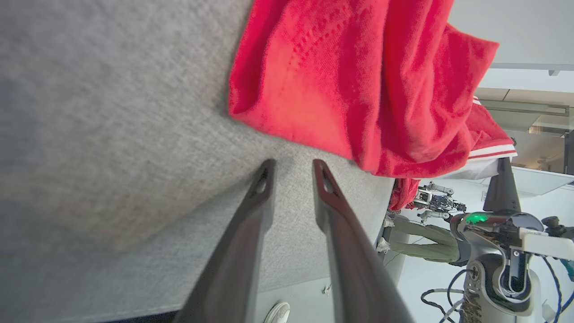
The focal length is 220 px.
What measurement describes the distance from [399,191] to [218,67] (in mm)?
433

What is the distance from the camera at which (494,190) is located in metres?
0.251

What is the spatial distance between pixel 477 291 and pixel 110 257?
32.7 cm

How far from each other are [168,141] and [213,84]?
2.1 centimetres

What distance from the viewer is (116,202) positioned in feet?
0.188

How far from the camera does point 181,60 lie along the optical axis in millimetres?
57

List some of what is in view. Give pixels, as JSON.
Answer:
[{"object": "red hem", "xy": [314, 89]}]

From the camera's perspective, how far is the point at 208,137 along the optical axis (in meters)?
0.072

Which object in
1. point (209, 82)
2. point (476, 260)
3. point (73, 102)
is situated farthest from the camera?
point (476, 260)

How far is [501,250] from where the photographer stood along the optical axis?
21.8 cm

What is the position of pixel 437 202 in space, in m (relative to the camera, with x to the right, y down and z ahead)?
(1.849, 0.565, 2.672)

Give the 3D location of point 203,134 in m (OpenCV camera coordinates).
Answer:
(-0.027, -0.007, 0.070)

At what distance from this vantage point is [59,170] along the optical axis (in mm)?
45

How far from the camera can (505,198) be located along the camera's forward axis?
0.758 feet

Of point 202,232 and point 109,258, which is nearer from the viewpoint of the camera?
point 109,258

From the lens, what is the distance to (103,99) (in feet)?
0.152

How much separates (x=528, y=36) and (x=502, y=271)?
2.249 ft

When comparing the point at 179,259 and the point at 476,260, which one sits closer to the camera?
the point at 179,259
